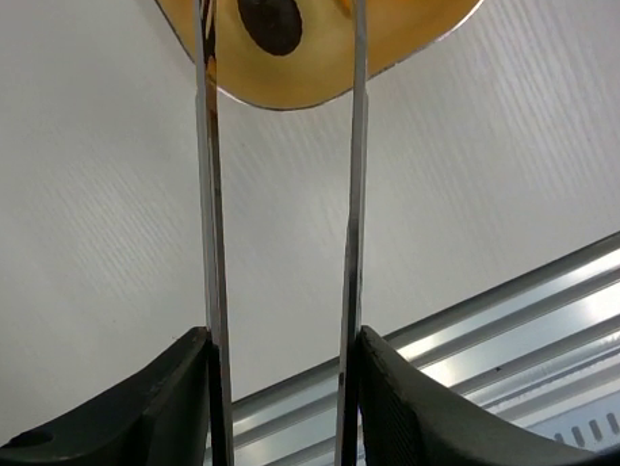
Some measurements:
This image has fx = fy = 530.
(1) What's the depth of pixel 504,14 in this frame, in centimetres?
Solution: Roughly 25.6 cm.
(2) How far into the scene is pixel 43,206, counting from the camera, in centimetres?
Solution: Roughly 28.1 cm from the viewpoint.
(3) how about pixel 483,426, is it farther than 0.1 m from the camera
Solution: no
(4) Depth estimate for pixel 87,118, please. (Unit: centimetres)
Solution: That's 26.7 cm.
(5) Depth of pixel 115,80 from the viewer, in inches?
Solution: It's about 10.3 in away.
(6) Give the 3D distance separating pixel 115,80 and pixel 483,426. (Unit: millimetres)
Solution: Just about 243 mm.
